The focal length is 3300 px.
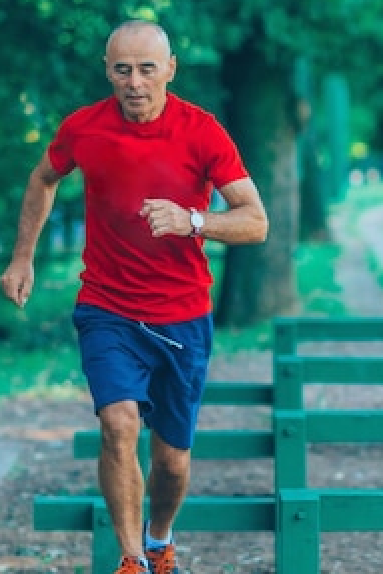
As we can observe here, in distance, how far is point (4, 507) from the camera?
14202 millimetres

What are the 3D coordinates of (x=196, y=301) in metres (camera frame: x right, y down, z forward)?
(0.01, 0.04, 9.85)

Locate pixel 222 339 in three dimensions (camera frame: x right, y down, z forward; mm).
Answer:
(220, 376, 23468)

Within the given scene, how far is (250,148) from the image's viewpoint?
24.2 m

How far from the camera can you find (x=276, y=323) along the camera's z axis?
1514 centimetres

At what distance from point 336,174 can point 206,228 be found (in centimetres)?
4880

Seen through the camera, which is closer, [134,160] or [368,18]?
[134,160]

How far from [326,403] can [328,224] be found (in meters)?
22.6

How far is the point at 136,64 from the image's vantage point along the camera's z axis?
30.5 feet

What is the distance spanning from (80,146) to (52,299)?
2204 centimetres

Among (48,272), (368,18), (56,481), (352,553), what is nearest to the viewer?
(352,553)

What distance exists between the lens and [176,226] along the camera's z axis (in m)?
8.98

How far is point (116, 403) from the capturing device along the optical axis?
9.62m

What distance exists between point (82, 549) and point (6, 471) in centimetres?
270

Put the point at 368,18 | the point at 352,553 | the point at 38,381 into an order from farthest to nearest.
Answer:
1. the point at 368,18
2. the point at 38,381
3. the point at 352,553

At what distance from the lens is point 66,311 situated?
2972 centimetres

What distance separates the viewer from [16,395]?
19987 mm

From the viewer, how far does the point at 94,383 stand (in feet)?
31.8

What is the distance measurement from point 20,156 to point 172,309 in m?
16.3

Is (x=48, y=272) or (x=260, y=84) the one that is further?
(x=48, y=272)

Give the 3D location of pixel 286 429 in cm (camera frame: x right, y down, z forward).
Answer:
(34, 51, 1172)

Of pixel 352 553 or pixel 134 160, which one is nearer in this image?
pixel 134 160

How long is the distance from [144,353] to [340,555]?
121 inches
